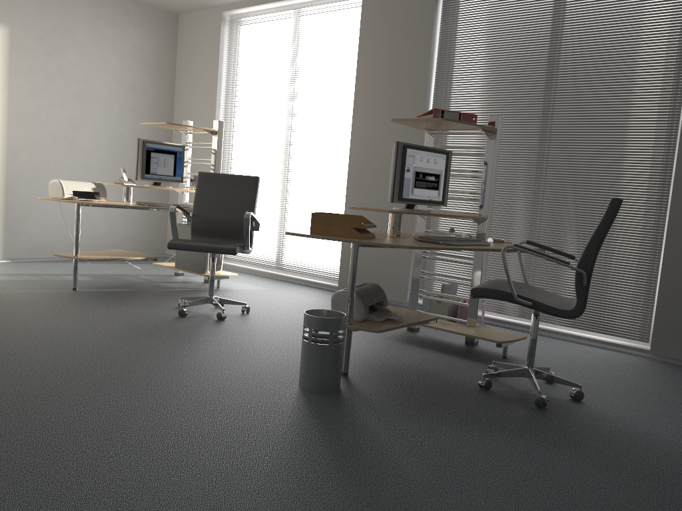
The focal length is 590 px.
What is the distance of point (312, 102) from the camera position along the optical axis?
20.4 feet

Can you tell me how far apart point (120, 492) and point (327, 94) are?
16.2ft

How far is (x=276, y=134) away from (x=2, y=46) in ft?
9.14

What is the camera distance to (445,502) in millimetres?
1893

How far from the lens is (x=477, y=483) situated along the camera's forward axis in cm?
204

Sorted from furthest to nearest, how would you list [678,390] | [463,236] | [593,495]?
[463,236] → [678,390] → [593,495]

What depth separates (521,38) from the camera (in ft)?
15.5

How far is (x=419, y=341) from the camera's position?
160 inches

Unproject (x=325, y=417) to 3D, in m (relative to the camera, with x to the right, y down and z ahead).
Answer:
(-0.07, 0.69, 2.53)

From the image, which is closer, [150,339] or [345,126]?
[150,339]

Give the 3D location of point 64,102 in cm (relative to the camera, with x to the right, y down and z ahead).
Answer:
(-294, -163, 628)

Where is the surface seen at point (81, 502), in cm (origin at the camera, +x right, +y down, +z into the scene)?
(-75, 72, 172)

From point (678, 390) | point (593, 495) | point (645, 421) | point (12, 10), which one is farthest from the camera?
point (12, 10)

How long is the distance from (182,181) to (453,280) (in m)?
2.70

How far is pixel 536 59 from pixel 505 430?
3218 mm

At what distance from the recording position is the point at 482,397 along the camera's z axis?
297 cm

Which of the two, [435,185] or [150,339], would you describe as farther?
[435,185]

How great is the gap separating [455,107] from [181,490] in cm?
411

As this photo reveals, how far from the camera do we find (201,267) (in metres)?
5.42

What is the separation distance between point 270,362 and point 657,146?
10.1 ft

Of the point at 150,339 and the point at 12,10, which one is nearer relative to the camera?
the point at 150,339

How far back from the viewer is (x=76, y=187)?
487 centimetres

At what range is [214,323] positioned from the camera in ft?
13.4
